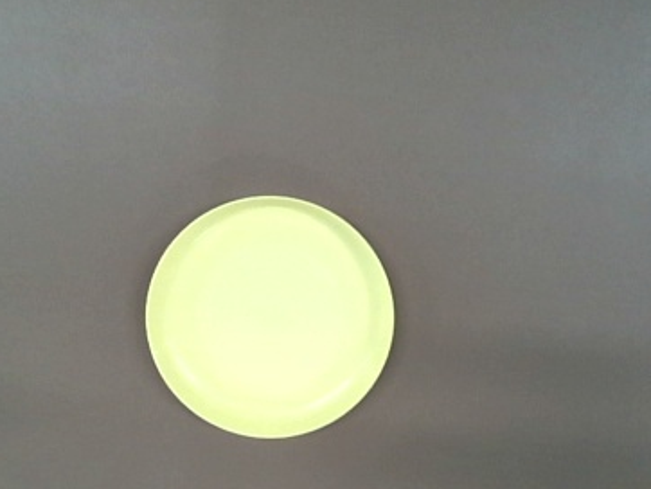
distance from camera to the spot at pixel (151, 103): 520 millimeters
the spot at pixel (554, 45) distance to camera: 530 millimeters
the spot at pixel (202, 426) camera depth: 544 millimeters
